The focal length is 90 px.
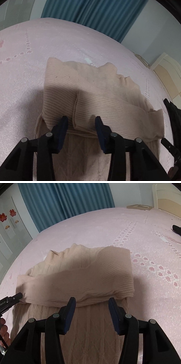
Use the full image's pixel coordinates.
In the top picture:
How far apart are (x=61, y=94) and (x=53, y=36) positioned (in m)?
0.341

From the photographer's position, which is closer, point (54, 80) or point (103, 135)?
point (103, 135)

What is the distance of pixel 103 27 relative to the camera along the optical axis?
4.588ft

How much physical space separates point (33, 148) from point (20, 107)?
78mm

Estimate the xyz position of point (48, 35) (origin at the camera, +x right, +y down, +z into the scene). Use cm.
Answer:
(-18.0, -25.5, 29.9)

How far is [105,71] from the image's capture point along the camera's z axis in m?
0.240

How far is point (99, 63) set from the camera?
0.297 meters

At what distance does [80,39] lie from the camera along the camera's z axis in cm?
40.6

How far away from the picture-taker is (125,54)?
0.693 metres

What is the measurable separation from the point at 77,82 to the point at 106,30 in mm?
1827

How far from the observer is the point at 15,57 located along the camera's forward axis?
0.147 meters

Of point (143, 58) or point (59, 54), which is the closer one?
point (59, 54)

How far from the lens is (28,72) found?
143 millimetres

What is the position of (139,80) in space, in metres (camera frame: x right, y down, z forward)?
(0.270, -0.059, 0.420)

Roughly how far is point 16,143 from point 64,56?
24.6cm

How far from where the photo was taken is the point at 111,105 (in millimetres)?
162
